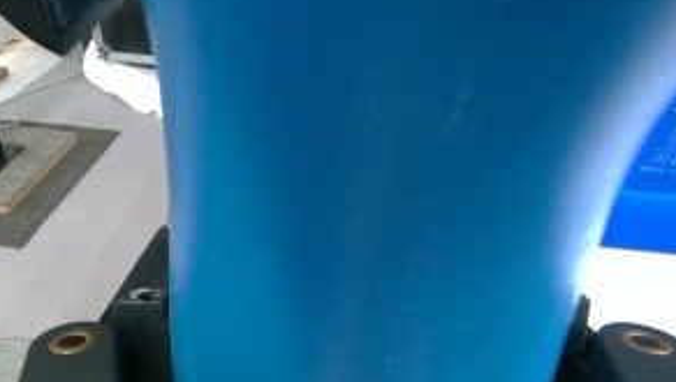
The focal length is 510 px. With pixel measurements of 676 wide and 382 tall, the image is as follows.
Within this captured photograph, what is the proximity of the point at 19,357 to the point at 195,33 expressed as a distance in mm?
387

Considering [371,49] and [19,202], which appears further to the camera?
[19,202]

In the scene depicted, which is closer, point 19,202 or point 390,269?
point 390,269

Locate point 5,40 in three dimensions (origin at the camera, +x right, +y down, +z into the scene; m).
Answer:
(-1.573, -0.718, 2.255)

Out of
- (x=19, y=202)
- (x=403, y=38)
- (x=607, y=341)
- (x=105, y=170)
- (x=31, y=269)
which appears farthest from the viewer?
(x=105, y=170)

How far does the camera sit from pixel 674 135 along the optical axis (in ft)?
0.928

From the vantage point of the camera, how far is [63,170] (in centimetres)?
144.1

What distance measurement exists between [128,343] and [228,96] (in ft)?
0.161

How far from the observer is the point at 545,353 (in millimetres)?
67

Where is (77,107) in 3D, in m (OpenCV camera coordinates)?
(-0.956, -0.308, 1.769)

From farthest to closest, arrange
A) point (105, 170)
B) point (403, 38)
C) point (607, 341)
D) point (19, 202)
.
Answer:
point (105, 170)
point (19, 202)
point (607, 341)
point (403, 38)

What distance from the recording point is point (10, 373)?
32.1 centimetres

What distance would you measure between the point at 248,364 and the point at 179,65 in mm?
36

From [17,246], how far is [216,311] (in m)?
1.361

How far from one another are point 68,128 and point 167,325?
1.821 m

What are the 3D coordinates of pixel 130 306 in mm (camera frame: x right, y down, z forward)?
(-33, 18, 76)

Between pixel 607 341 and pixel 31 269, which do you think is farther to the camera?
pixel 31 269

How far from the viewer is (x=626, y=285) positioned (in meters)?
0.302

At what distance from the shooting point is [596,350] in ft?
0.245

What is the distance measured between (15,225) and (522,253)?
1.452 m

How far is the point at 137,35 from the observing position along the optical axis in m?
1.983

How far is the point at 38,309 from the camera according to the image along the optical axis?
3.326ft

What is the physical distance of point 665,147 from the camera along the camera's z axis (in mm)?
287
